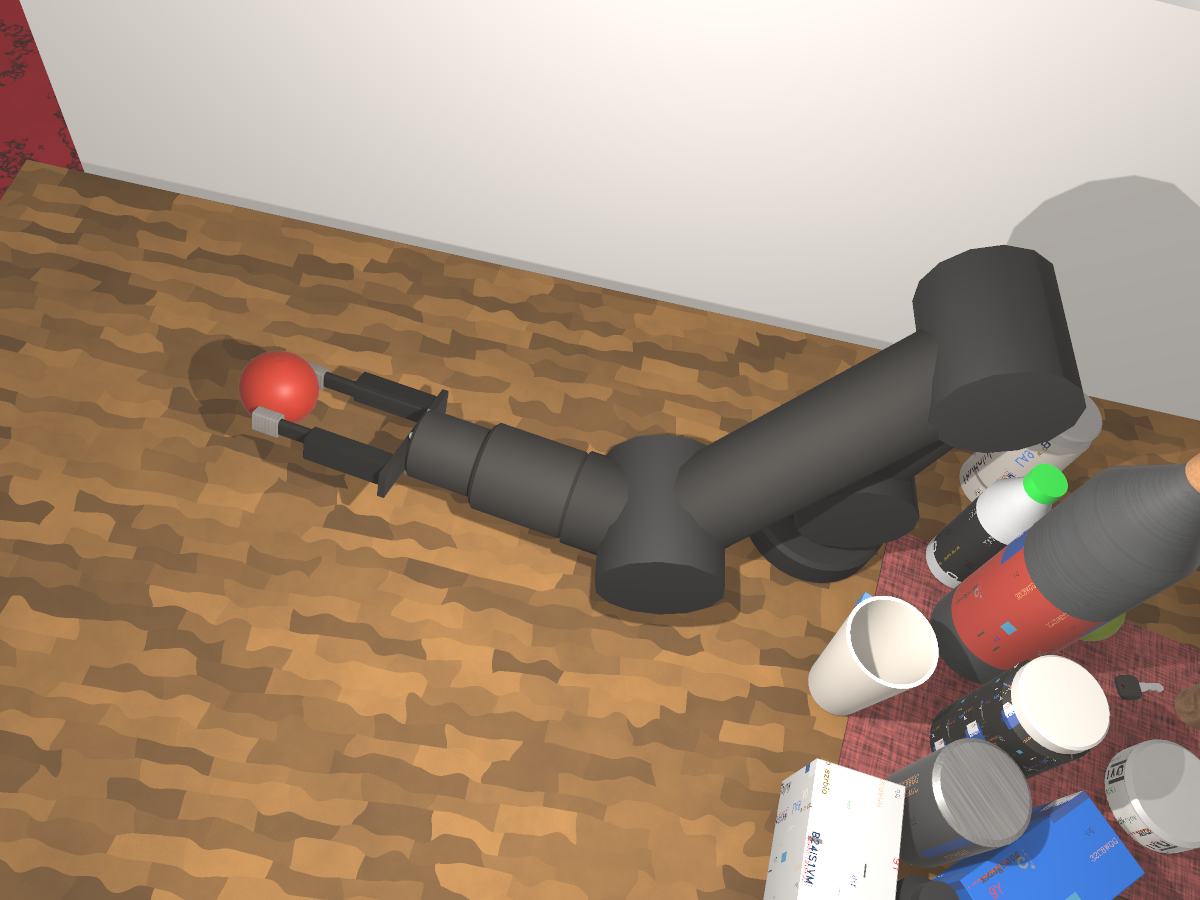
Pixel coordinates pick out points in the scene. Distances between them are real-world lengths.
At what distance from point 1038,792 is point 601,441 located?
1.556 feet

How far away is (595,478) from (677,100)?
1.311ft

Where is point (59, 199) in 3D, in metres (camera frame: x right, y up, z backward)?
(-0.523, 0.243, -0.945)

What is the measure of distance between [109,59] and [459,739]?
744 millimetres

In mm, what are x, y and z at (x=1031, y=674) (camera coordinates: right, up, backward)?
(309, -161, -699)

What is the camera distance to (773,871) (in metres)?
0.73

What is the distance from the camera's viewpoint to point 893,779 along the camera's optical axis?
0.76 meters

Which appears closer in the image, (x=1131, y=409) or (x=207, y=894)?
(x=207, y=894)

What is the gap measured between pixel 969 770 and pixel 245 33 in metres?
0.88

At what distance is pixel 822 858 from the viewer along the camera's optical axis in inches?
26.50

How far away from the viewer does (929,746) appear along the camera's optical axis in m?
0.81

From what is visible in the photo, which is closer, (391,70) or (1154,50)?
(1154,50)

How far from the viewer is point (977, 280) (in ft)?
2.13

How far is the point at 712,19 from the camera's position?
83.4 cm

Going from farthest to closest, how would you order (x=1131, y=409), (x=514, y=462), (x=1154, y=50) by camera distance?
(x=1131, y=409), (x=1154, y=50), (x=514, y=462)

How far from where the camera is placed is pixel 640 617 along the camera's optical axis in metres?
0.83

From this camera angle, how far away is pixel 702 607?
0.75 meters
